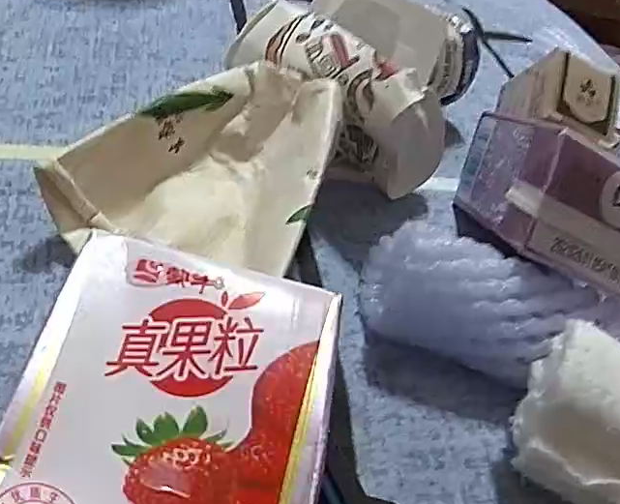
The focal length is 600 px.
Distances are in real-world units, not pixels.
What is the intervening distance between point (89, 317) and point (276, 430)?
3.6cm

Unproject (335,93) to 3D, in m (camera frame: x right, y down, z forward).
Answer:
(0.009, -0.048, 0.177)

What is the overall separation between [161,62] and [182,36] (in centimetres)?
2.9

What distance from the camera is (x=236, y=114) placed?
0.185 meters

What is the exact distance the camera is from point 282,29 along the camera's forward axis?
0.204 m

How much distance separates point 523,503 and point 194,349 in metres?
0.106

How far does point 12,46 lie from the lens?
0.742ft

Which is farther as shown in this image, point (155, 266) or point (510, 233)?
point (510, 233)

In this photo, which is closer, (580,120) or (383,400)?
(383,400)

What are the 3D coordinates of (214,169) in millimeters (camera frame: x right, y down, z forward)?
(-29, -25, 182)

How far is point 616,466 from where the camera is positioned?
13.5 cm

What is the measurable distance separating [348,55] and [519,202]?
7.0cm

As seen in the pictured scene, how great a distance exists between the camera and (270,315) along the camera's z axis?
0.336ft

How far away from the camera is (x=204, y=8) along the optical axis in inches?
11.25

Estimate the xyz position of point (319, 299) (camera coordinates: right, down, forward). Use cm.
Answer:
(0.2, 0.8, 10.7)

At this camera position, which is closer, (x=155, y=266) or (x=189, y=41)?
(x=155, y=266)

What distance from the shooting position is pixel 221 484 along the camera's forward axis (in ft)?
0.274

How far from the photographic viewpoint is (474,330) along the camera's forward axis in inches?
6.11

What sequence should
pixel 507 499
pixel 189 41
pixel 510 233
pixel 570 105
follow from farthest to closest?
pixel 189 41
pixel 570 105
pixel 510 233
pixel 507 499

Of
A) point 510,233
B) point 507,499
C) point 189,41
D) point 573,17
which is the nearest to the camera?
point 507,499

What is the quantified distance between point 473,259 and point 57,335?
108 millimetres

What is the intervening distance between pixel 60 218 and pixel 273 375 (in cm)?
9.0

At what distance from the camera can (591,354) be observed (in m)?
0.143
